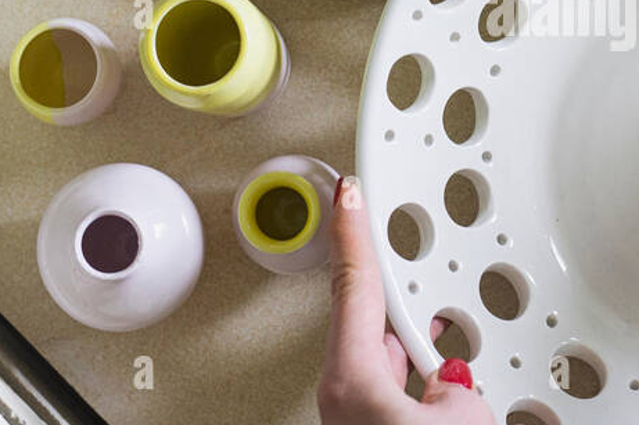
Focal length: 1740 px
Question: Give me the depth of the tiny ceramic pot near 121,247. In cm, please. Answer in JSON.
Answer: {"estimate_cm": 78.3}

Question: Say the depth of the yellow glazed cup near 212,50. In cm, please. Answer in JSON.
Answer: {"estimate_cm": 82.0}

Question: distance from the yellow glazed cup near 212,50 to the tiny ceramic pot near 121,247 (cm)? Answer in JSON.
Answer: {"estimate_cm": 10.2}

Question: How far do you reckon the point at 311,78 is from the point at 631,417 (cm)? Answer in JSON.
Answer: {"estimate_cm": 22.3}

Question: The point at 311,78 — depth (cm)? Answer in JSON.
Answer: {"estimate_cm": 84.2}

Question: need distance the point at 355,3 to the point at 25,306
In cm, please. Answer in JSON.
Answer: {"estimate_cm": 21.4}

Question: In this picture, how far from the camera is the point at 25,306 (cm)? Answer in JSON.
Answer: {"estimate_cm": 83.2}

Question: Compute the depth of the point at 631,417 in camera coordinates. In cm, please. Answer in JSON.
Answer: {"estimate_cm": 79.6}

